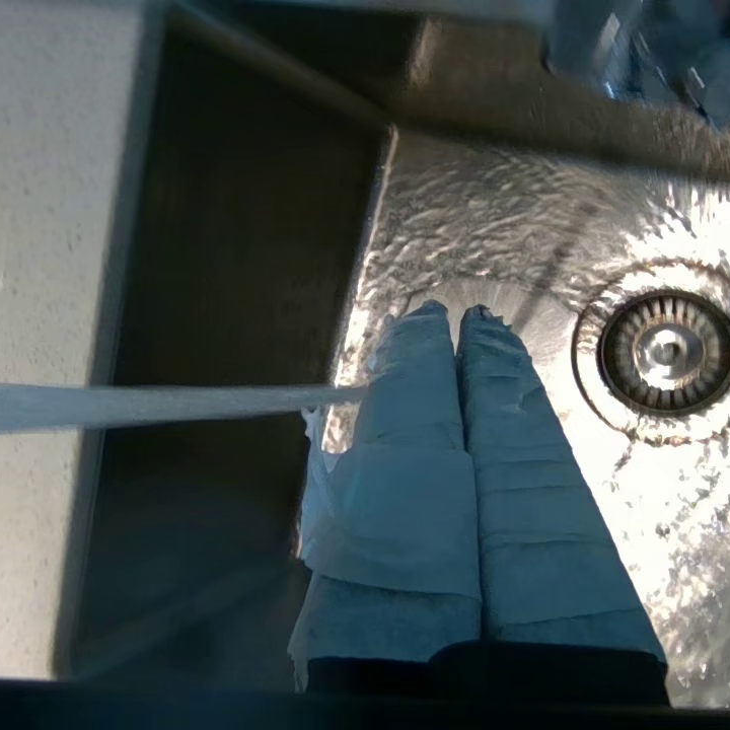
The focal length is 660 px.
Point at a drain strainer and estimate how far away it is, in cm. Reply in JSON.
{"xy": [670, 341], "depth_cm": 41.4}
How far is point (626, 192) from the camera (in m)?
0.42
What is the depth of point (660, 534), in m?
0.42
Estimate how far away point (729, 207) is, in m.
0.39
